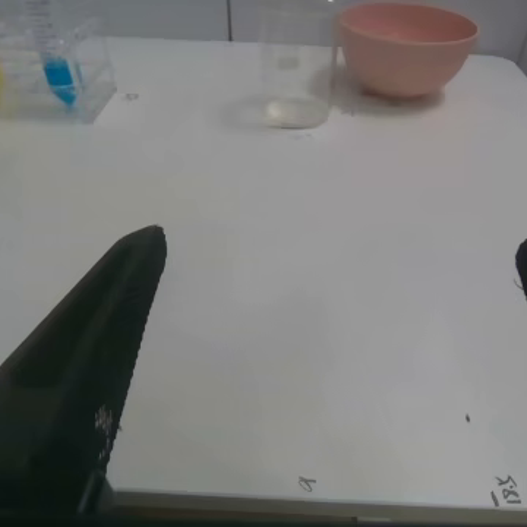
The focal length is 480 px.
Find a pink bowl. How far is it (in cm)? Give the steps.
Location: (390, 56)
Edges: (343, 50), (470, 50)
Span in pixels = 470 - 343 = 127 px
Physical span ≈ 12.6 cm
Depth = focal length × physical span / span in pixels = 480 × 12.6 / 127 = 47.6 cm
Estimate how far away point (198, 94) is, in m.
0.521
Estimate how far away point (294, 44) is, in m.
0.474
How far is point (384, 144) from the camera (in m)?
0.453
